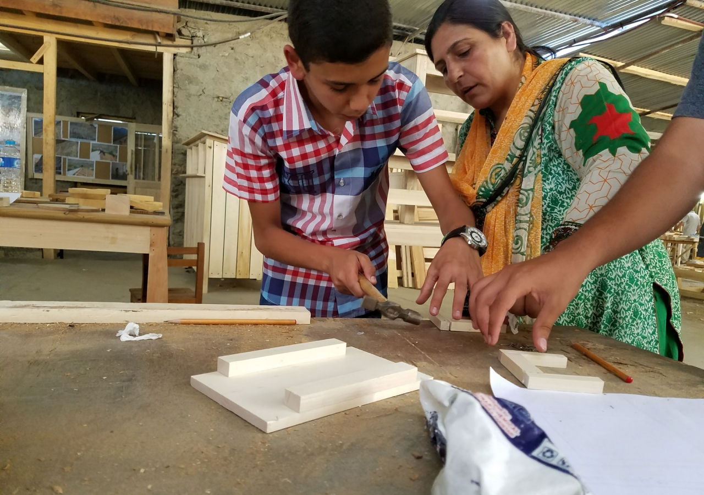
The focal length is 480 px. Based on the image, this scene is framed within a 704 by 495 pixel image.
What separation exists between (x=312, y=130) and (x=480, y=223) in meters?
0.64

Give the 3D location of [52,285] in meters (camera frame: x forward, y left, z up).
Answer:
(4.80, 3.01, -0.38)

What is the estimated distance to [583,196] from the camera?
3.94 feet

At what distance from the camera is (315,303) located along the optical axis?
1.63m

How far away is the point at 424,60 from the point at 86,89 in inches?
264

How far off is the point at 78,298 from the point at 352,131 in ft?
12.5

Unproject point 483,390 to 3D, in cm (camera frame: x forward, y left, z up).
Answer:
(84, -23, -25)

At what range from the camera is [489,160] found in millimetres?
1524

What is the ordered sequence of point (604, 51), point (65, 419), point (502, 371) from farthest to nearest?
1. point (604, 51)
2. point (502, 371)
3. point (65, 419)

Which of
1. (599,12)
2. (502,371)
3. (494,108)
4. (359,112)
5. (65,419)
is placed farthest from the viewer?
(599,12)

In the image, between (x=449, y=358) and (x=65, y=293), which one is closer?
(x=449, y=358)

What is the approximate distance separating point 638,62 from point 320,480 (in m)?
8.57

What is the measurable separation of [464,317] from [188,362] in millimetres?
743

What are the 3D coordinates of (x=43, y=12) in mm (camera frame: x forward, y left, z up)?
(4629, 2998, 2277)

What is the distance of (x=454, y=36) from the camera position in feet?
4.66

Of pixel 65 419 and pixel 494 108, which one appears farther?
pixel 494 108

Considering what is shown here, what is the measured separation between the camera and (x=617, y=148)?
118 cm

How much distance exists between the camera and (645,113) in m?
9.46

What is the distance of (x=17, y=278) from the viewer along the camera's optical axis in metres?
5.04

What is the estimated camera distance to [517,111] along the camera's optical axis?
144cm

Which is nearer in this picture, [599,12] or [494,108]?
[494,108]

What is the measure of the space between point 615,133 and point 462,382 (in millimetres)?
768

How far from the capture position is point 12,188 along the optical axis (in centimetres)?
509
